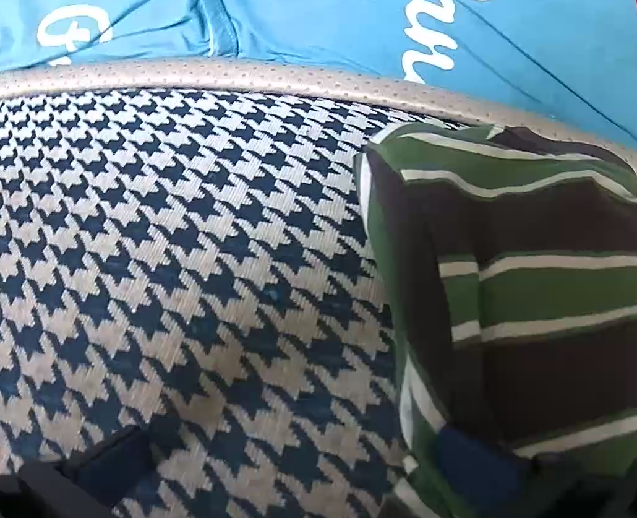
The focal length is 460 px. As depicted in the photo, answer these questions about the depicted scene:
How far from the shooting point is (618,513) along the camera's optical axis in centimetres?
6.1

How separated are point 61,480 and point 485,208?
18.6cm

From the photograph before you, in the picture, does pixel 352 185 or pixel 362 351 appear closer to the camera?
pixel 362 351

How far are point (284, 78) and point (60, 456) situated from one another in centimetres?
26.5

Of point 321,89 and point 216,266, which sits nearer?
point 216,266

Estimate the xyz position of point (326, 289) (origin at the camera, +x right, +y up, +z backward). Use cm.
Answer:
(0.3, -1.2, -19.0)

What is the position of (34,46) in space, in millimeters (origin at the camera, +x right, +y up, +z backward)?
(-244, 198, -319)

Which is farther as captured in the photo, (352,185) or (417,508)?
(352,185)

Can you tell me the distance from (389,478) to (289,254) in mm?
103

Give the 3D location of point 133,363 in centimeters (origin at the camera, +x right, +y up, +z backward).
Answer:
(-7.0, -3.8, -16.1)

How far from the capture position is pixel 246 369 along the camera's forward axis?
164 mm

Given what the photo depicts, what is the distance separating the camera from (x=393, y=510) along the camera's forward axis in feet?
0.417

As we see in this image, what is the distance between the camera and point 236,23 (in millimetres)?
308

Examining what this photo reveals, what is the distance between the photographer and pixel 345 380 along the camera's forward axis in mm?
164

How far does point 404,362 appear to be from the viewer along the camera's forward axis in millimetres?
155

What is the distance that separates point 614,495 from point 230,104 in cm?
28.8

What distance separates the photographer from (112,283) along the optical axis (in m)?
0.185

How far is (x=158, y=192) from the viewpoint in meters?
0.224

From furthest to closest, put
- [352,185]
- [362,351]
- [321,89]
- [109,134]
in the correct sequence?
[321,89]
[109,134]
[352,185]
[362,351]

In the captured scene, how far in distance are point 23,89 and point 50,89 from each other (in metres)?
0.031

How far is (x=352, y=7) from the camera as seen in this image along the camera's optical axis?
0.967ft

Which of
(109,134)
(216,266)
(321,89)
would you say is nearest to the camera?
(216,266)

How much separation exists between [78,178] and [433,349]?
0.205 metres
